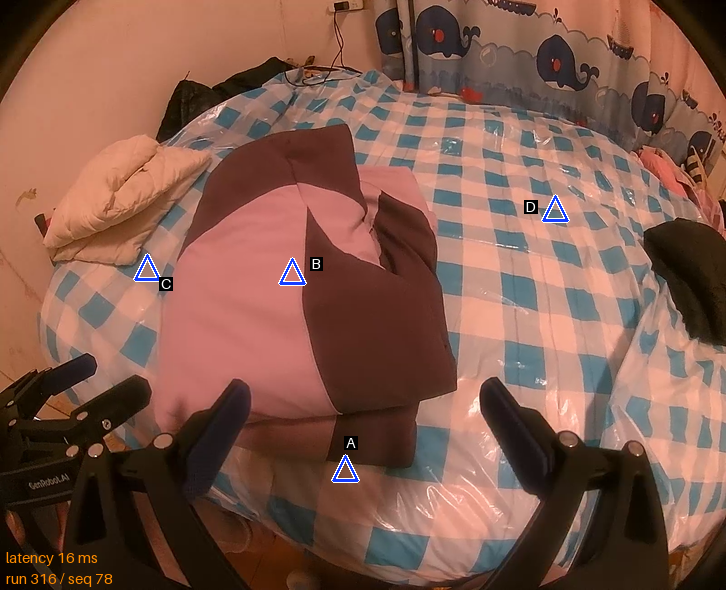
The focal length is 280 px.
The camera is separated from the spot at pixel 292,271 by 21.2 cm.
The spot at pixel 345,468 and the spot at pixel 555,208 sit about 62.4 cm from each other.
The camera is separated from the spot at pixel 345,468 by 24.7 cm.
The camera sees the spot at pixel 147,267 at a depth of 38.0 cm.
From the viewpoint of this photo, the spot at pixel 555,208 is 48.5 cm away.
